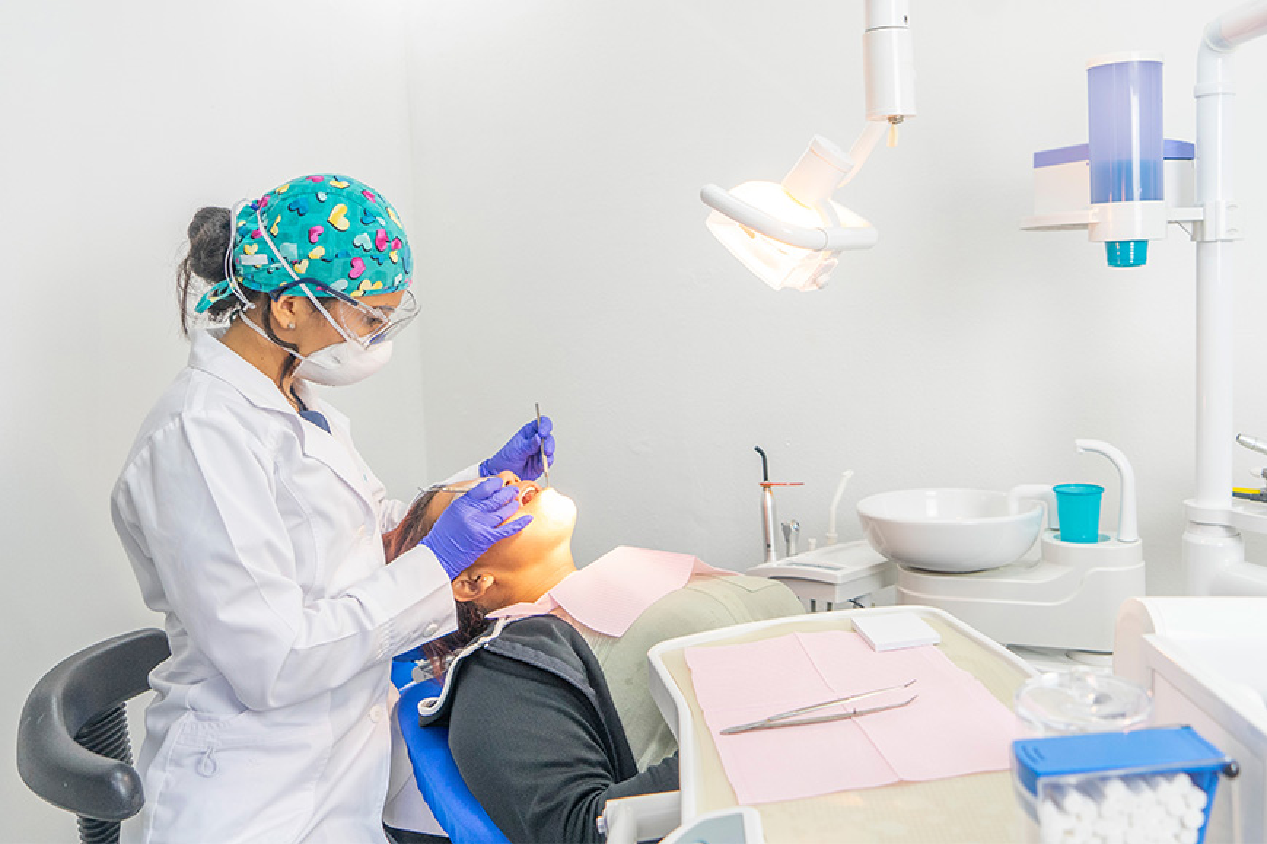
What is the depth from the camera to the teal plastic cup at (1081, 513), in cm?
169.3
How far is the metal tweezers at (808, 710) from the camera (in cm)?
104.7
